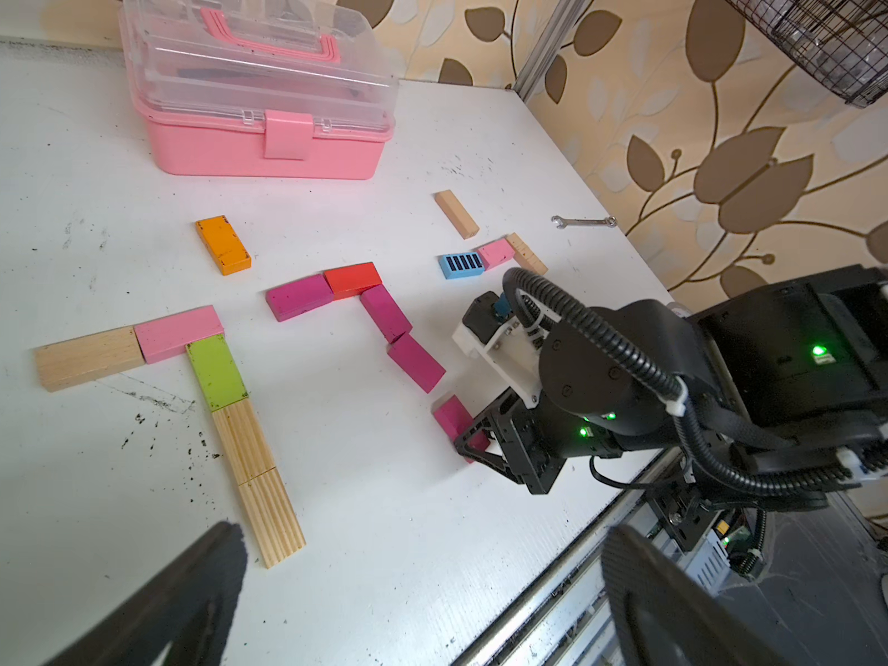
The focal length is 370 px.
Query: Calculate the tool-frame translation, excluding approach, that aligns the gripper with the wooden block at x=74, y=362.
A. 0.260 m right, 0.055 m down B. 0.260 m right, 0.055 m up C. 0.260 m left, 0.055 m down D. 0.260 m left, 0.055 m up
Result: C
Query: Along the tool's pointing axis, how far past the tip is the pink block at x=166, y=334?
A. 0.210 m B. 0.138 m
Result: A
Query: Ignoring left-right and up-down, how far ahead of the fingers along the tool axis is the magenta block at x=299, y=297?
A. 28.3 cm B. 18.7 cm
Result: A
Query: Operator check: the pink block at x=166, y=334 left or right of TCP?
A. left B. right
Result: A
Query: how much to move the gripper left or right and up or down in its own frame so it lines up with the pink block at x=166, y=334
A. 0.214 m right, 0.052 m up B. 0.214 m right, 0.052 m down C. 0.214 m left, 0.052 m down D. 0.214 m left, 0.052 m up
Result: C
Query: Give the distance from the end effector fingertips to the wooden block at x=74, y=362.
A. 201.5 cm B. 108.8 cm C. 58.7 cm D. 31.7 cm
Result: D
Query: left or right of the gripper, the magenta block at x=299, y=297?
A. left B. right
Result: A
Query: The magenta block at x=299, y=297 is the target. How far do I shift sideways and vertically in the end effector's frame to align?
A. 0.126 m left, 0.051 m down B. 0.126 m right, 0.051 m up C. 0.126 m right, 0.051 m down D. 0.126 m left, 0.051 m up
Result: A
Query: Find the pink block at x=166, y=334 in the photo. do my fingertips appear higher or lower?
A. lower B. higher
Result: A
